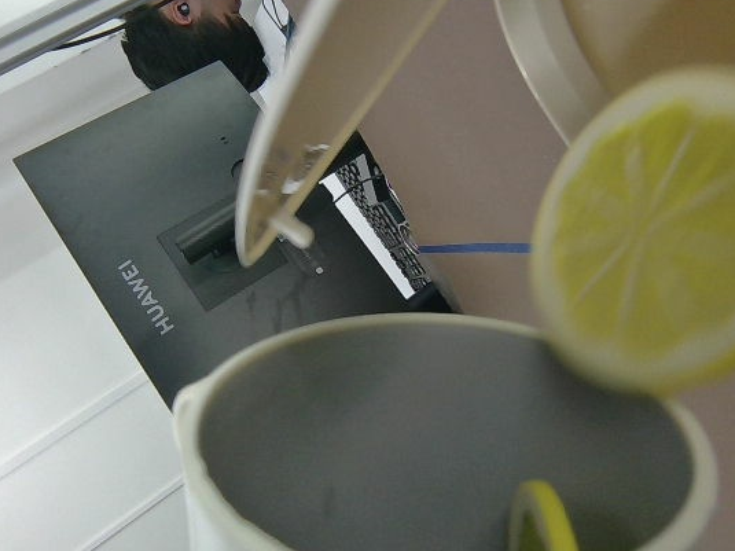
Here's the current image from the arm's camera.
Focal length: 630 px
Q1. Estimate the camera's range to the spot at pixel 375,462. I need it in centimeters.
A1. 14.7cm.

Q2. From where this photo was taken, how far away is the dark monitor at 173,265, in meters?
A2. 0.804m.

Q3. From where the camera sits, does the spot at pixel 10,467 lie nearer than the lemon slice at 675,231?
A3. No.

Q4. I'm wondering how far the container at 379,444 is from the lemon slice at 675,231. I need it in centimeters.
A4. 7.9cm.

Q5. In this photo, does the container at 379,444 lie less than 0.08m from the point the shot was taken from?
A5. No.

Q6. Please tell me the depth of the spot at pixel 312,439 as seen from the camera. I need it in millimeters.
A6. 142mm.

